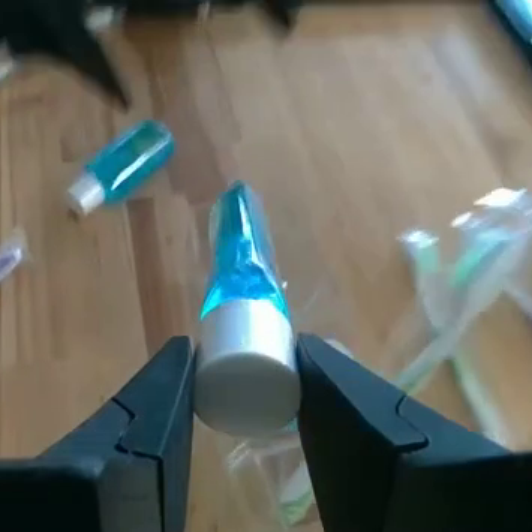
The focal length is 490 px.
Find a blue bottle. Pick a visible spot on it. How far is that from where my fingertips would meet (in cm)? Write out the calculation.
Where the fingertips would meet: pixel (248, 351), depth ≈ 10.9 cm
Blue bottle: pixel (137, 155), depth ≈ 35.2 cm
Ahead = object depth − fingertip depth = 35.2 − 10.9 = 24.3 cm
Right of the fingertips ≈ -5.7 cm
Down from the fingertips ≈ -10.1 cm
Distance = √(ahead² + right² + down²) = √(24.3² + (-5.7)² + (-10.1)²) = 26.9 cm
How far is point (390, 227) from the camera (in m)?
0.36
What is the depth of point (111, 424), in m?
0.07
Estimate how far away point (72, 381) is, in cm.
28.3
